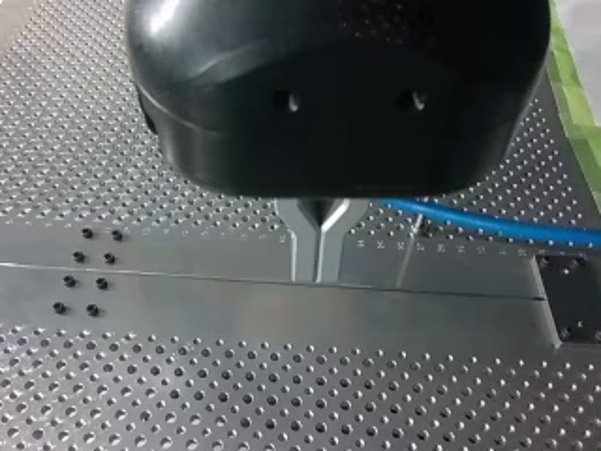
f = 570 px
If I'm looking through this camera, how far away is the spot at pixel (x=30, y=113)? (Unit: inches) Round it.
27
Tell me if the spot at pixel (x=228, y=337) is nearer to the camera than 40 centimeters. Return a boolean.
False
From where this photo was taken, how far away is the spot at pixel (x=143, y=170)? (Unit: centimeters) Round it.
64
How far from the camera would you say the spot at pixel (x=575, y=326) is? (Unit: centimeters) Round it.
52
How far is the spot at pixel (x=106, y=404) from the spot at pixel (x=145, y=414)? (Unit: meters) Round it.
0.03
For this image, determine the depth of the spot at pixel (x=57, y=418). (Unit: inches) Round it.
17
